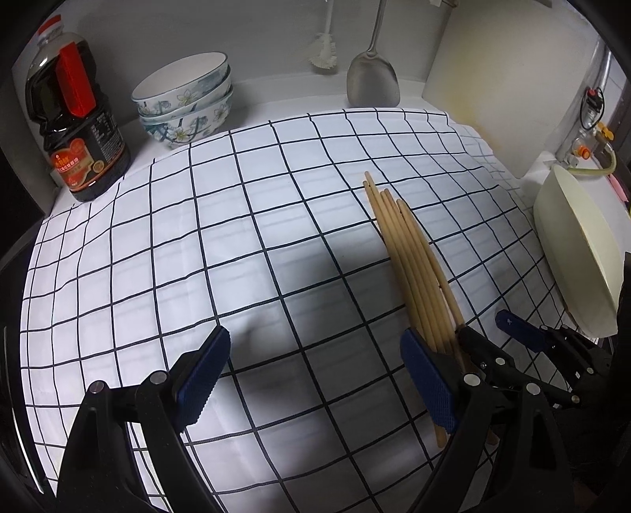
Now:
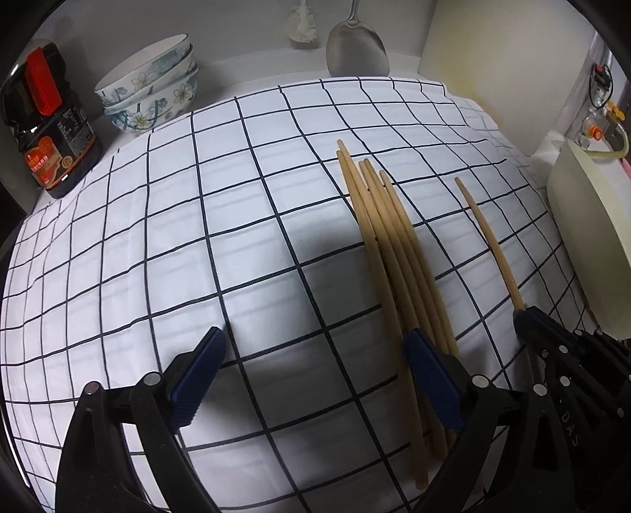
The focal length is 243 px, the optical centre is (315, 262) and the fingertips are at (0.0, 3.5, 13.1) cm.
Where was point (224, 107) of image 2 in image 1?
[261, 130]
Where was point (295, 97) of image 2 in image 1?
[323, 126]
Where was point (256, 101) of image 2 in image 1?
[289, 127]
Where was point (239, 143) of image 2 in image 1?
[279, 167]
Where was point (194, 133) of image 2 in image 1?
[236, 154]
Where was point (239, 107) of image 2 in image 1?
[275, 132]
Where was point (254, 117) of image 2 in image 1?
[290, 143]
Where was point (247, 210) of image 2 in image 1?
[295, 229]
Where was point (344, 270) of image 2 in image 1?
[376, 280]
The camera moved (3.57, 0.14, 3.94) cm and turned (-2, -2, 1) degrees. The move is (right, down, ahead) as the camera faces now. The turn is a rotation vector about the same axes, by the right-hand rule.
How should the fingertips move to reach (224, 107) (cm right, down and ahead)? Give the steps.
In image 1: (261, 130)
Lens distortion: too large to triangulate
Depth ≈ 19.0 cm
Right of the camera ≈ -8.9 cm
Down from the camera ≈ -15.3 cm
From the fingertips = (right, down, depth) - fingertips = (-8.9, -15.3, 19.0) - (0.0, 3.5, 13.1) = (-8.9, -18.8, 5.9) cm
Between the fingers? no
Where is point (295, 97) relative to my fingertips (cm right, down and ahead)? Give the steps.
In image 1: (323, 126)
Lens distortion: too large to triangulate
Depth ≈ 20.4 cm
Right of the camera ≈ -2.0 cm
Down from the camera ≈ -16.8 cm
From the fingertips = (right, down, depth) - fingertips = (-2.0, -16.8, 20.4) - (0.0, 3.5, 13.1) = (-2.0, -20.3, 7.3) cm
Between the fingers? no
